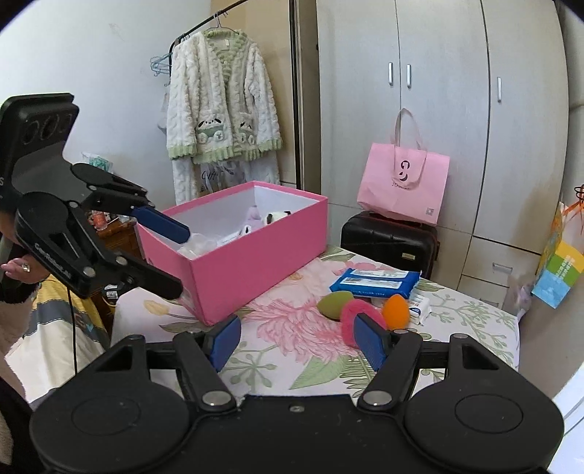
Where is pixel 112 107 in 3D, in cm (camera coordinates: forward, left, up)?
(111.2, 104.9, 86.7)

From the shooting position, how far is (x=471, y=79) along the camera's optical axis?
0.67m

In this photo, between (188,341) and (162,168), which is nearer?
(188,341)

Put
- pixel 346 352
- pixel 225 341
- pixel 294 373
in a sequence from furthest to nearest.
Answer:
pixel 346 352 → pixel 294 373 → pixel 225 341

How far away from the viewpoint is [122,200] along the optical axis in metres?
0.20

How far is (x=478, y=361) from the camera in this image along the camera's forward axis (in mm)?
68

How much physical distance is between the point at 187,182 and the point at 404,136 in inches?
36.99

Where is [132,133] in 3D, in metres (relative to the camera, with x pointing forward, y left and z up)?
(1.279, 0.971, 0.747)

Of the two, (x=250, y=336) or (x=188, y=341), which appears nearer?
(x=188, y=341)

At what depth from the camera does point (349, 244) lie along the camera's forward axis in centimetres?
101.3

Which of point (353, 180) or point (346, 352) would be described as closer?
point (346, 352)

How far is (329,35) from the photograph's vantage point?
33.65 inches

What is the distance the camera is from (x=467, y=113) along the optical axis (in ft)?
2.43

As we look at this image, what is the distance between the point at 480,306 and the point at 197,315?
448 mm

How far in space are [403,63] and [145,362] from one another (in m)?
1.14

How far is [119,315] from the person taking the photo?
0.37 metres

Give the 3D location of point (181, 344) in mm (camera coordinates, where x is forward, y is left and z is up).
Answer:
(84, 39, -29)

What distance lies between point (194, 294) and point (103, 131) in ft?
4.85

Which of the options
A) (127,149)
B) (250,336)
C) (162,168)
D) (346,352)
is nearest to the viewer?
(346,352)

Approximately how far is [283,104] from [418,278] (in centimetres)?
121.5

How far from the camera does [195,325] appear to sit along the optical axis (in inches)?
14.22

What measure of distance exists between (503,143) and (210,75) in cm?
120.1

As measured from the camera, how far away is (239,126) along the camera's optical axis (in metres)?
1.14
